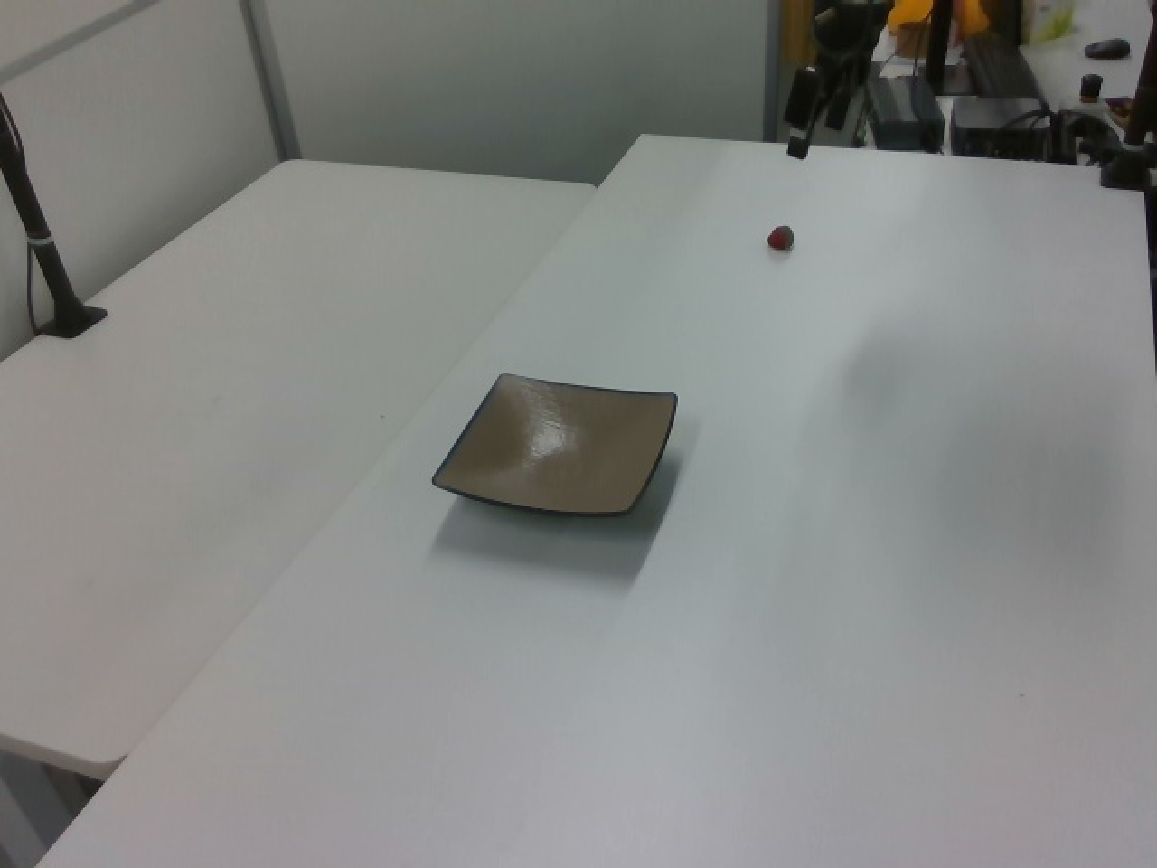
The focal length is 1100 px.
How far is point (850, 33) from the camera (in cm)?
111.3
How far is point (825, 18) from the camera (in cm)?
111.7
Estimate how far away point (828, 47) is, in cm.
112.9
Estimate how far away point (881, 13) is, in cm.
110.9
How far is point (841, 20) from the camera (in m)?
1.107
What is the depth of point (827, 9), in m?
1.111
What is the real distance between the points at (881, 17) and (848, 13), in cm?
3.8
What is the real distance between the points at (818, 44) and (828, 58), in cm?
1.9
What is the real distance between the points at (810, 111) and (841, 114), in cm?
12.2
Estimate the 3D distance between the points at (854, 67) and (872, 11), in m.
0.073
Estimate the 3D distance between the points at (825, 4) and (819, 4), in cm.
0.8
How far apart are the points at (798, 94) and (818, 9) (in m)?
0.085
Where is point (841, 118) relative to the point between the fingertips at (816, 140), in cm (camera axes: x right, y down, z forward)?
3.2, -2.9, 1.5
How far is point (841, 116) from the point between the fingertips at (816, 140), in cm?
4.6
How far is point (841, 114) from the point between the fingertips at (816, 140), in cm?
4.7
